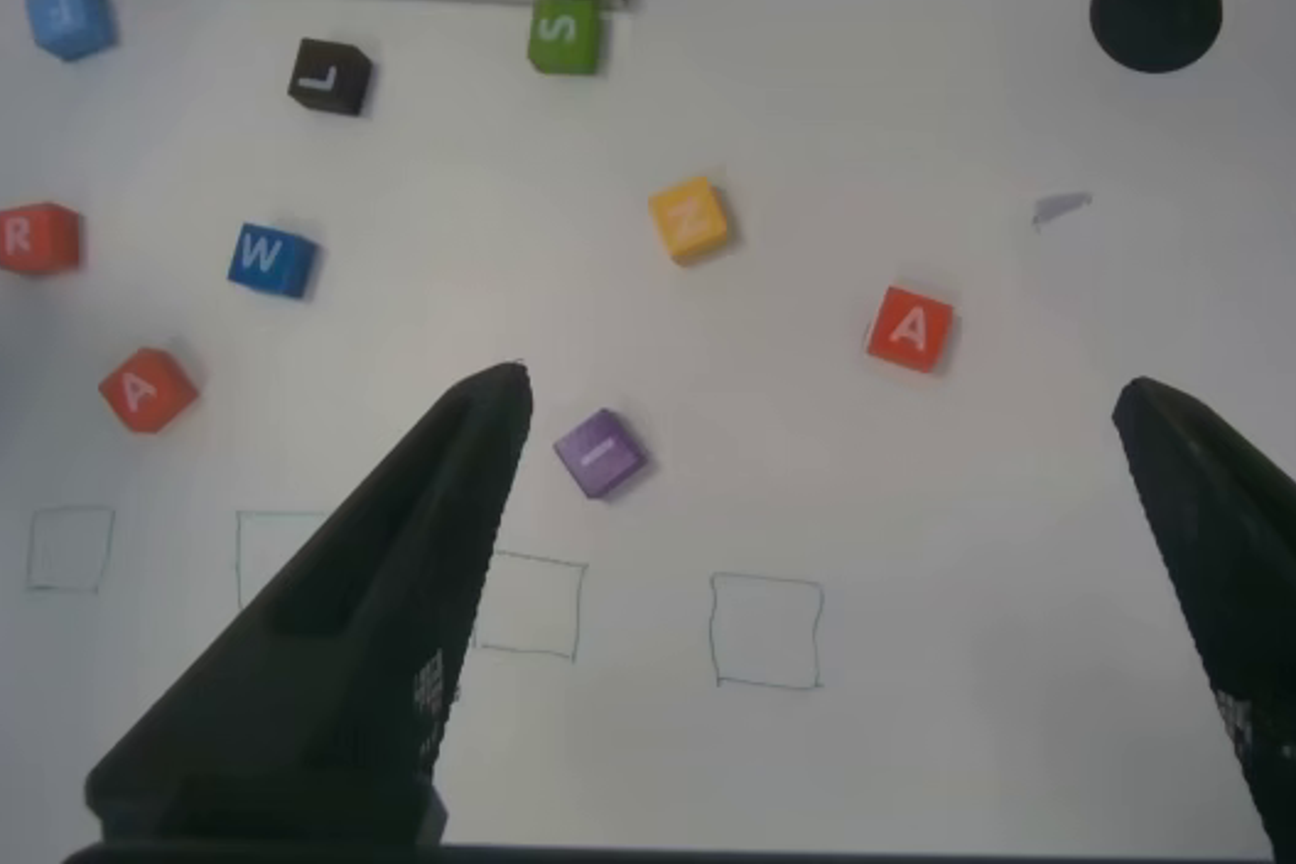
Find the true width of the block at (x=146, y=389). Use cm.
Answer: roughly 3.6 centimeters
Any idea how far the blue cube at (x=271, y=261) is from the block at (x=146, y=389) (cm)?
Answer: roughly 8.6 centimeters
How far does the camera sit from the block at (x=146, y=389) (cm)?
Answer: roughly 37.7 centimeters
